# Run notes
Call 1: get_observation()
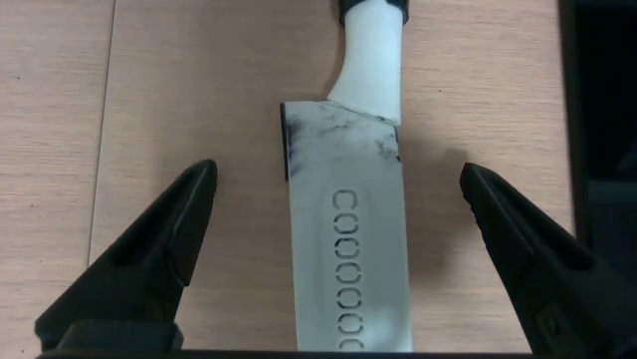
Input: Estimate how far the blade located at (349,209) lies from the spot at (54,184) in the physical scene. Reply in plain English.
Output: The Euclidean distance from the spot at (54,184) to the blade located at (349,209) measures 12.6 cm.
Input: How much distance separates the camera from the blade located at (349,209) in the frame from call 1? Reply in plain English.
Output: The distance between the lens and the blade located at (349,209) in the frame from call 1 is 12.9 cm.
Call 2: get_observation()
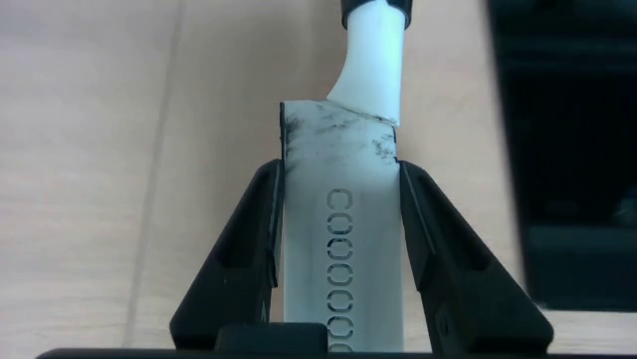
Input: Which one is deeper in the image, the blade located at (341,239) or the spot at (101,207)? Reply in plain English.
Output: Depth comparison of the spot at (101,207) and the blade located at (341,239): the farther is the spot at (101,207).
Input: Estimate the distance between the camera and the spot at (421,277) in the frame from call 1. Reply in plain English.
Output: Seen from the camera, the spot at (421,277) in the frame from call 1 lies at a depth of 14.1 cm.
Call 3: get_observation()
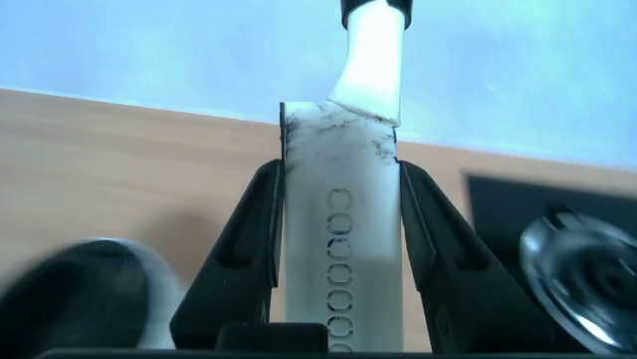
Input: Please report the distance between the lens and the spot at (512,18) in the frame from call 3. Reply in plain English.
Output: From where the picture was taken, the spot at (512,18) in the frame from call 3 is about 45.0 cm away.
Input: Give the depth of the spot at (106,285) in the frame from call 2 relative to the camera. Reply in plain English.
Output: The distance from the camera to the spot at (106,285) in the frame from call 2 comes out to 17.4 cm.
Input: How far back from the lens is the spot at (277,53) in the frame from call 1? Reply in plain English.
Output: From where the picture was taken, the spot at (277,53) in the frame from call 1 is about 15.3 cm away.
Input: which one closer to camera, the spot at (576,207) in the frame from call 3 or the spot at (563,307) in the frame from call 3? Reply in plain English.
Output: In the comparison between the spot at (576,207) in the frame from call 3 and the spot at (563,307) in the frame from call 3, the closer to the camera is the spot at (563,307) in the frame from call 3.
